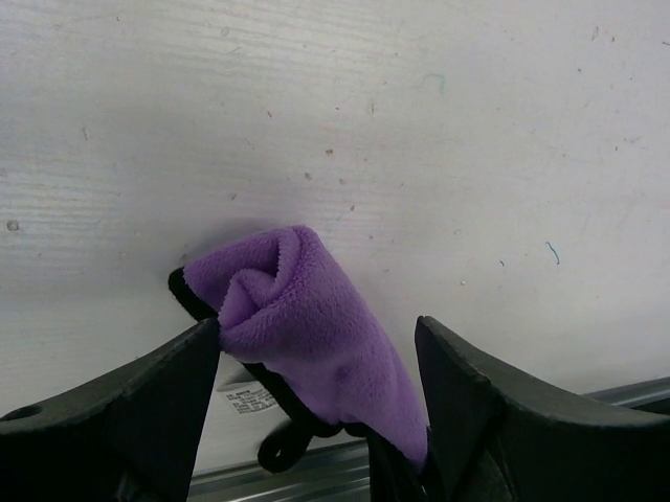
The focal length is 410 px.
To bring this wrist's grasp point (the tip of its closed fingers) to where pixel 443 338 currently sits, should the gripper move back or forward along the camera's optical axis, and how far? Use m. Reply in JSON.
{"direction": "back", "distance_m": 0.031}

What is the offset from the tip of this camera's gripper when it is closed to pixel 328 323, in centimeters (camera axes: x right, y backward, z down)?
(0.3, -1.4, 0.3)

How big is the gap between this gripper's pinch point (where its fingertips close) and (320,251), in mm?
31

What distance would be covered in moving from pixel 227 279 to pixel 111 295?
0.056 m

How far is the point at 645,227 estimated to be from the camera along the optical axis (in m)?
0.307

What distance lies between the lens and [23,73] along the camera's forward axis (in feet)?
0.472

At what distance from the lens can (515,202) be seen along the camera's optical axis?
0.250 meters

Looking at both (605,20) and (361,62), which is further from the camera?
(605,20)

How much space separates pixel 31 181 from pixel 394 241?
16.7 cm

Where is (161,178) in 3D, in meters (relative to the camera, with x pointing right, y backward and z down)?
(-0.077, -0.173, -0.032)

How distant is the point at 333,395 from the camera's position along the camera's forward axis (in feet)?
0.630

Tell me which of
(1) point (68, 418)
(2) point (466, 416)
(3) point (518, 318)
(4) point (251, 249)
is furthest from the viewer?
(3) point (518, 318)

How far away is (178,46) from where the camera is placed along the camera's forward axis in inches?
6.22

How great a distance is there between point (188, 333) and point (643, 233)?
33.6 centimetres

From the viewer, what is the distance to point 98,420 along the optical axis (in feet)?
0.229

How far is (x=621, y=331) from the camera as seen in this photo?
1.136 feet

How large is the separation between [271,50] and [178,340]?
0.408 feet

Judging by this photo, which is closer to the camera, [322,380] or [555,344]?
[322,380]

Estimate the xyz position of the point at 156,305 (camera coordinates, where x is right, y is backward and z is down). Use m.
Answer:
(-0.087, -0.191, 0.024)

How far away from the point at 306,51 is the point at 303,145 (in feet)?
0.131

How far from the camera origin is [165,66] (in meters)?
0.159

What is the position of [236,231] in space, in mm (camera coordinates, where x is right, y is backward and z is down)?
(-50, -193, -11)

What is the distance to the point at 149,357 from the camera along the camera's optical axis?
102 mm

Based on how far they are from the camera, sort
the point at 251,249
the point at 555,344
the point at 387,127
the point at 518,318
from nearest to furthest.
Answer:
1. the point at 251,249
2. the point at 387,127
3. the point at 518,318
4. the point at 555,344

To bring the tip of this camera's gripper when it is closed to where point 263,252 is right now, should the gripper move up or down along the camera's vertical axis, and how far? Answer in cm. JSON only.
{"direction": "up", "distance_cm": 2.5}

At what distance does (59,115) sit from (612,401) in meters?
0.459

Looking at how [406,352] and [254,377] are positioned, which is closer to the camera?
[254,377]
